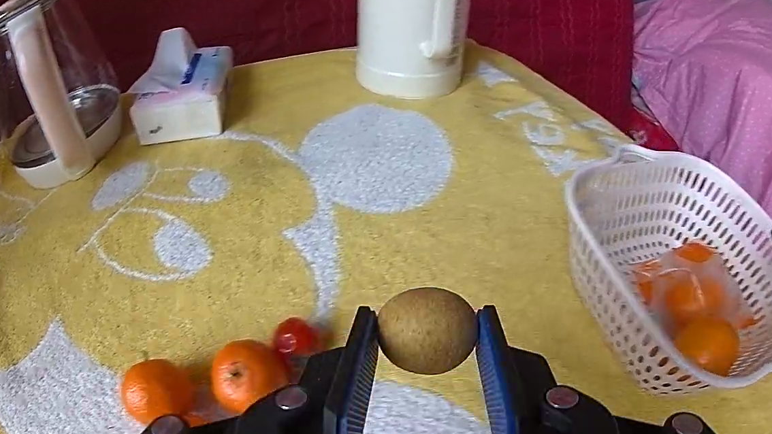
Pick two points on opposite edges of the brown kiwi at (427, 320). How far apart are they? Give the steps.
Actual span ≈ 2.5 cm
Opposite edges: (427, 287), (427, 375)
Span in pixels = 375 − 287 = 88 px
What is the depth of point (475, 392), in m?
0.207
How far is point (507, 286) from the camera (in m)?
0.262
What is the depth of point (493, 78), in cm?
49.6
